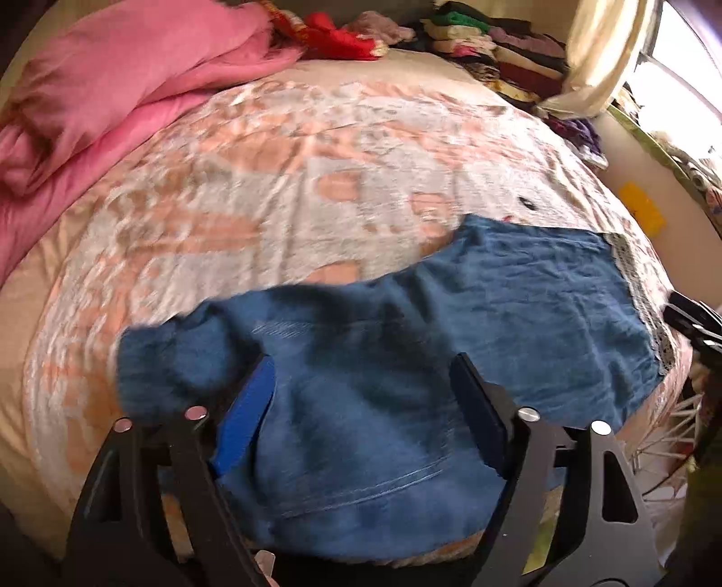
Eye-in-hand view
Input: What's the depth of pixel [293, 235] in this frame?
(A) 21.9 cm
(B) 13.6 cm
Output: A
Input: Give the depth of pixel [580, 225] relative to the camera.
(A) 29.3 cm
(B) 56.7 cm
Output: A
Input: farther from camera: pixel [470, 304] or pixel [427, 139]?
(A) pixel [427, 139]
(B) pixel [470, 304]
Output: A
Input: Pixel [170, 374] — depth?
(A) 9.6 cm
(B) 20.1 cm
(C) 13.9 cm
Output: A
